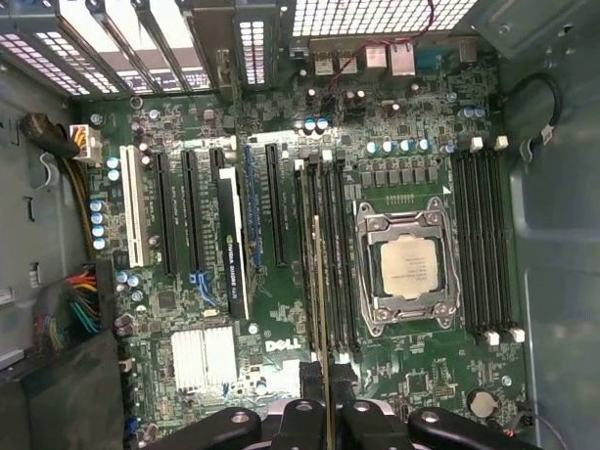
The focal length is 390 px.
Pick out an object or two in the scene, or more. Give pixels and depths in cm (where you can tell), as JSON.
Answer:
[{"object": "CPU socket", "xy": [409, 267], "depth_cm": 29.2}, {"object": "stick", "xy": [322, 287]}, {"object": "silver heatsink", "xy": [206, 359], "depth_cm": 27.8}]

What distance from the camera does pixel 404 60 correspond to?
274mm

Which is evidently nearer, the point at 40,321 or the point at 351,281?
the point at 40,321

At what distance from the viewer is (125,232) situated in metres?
0.283

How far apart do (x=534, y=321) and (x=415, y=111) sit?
18.7cm

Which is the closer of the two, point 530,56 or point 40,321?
point 40,321

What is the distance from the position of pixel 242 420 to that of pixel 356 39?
24.9 centimetres

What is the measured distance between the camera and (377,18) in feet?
0.802

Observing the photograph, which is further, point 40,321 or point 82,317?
point 82,317

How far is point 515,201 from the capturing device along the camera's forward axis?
306mm

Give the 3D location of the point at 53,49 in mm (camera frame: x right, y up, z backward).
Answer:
(-133, 94, -208)

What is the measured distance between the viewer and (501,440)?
97 millimetres

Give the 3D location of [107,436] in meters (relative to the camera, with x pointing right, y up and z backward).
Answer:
(-0.118, -0.130, -0.233)

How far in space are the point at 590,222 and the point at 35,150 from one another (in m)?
0.344

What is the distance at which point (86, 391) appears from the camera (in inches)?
8.48

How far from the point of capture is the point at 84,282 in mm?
248

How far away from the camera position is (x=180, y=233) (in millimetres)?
287

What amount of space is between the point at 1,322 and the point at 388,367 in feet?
0.819
